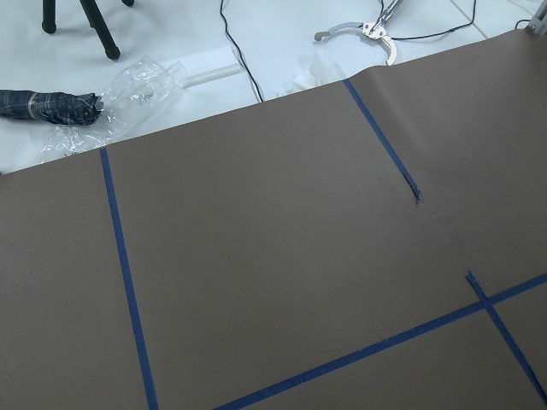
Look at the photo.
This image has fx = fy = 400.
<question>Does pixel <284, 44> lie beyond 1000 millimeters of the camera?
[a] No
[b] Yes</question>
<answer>a</answer>
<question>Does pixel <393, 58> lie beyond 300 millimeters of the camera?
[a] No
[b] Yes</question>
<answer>b</answer>
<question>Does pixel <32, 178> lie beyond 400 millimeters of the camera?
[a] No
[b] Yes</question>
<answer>b</answer>
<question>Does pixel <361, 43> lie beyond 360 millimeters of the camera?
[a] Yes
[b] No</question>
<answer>a</answer>
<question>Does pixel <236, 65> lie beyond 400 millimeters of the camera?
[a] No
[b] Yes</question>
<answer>b</answer>
